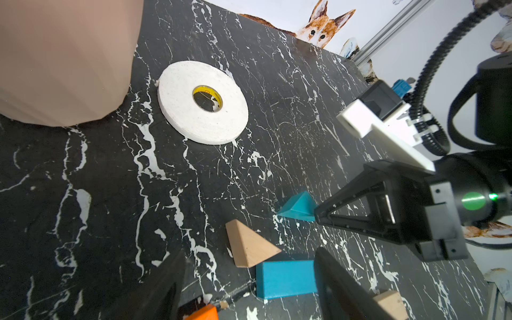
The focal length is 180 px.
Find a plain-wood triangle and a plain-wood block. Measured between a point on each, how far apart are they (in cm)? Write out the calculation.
Plain-wood triangle: at (251, 249), depth ≈ 16.6 cm
Plain-wood block: at (390, 301), depth ≈ 24.4 cm
Difference in the image plane ≈ 21.7 cm
Depth difference = 24.4 − 16.6 = 7.8 cm
Distance = √(difference in the image plane² + depth difference²) = √(21.7² + 7.8²) = 23.1 cm
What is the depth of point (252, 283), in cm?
18.2
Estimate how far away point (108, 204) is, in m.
0.152
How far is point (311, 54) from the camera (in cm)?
49.9
